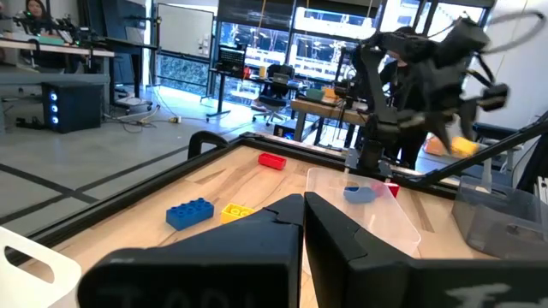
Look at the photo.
The yellow block at column 235, row 210 is out of line with the gripper, and to fix that it must be moved in the image to the right.
The gripper lines up with the blue block at column 193, row 212 by moving to the left.
Gripper direction (vertical, image) to get closer to the blue block at column 193, row 212: down.
